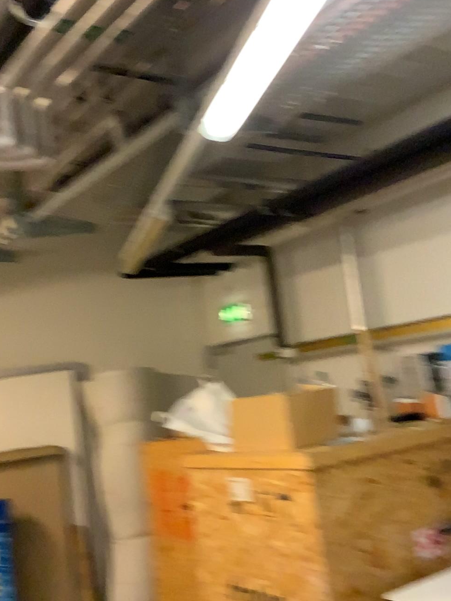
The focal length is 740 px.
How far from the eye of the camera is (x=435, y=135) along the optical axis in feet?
13.2

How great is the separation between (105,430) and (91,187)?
5.82 ft

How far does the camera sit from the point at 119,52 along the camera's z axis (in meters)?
3.56

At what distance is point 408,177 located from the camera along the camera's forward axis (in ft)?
13.9

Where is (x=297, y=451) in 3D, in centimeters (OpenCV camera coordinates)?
(33, 70, 343)

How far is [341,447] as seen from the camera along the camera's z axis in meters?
3.35

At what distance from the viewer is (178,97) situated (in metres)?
4.56

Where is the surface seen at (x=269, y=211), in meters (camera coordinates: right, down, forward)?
(0.29, -0.59, 4.95)

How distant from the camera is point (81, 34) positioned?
3583 mm

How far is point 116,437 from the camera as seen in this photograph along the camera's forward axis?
496cm

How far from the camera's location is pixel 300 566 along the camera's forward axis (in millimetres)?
3315

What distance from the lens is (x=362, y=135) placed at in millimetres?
3953

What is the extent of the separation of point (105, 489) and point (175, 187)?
2.18m

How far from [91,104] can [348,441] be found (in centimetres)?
230

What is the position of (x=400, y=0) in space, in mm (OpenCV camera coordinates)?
(607, -1039, 2576)

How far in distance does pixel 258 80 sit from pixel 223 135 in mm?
309

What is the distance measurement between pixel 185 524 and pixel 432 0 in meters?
2.55
